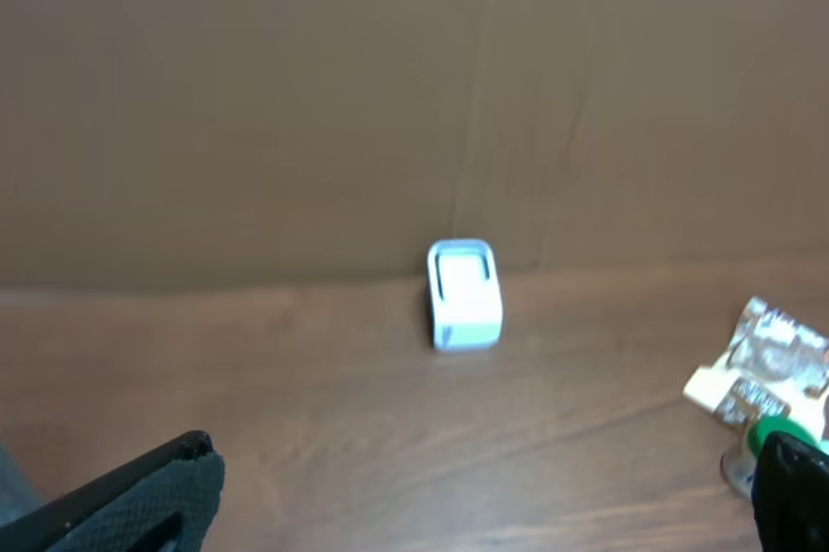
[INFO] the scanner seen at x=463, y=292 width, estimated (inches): 3.7
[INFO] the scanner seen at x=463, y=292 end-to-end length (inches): 6.0
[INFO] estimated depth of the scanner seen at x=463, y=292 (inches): 26.0
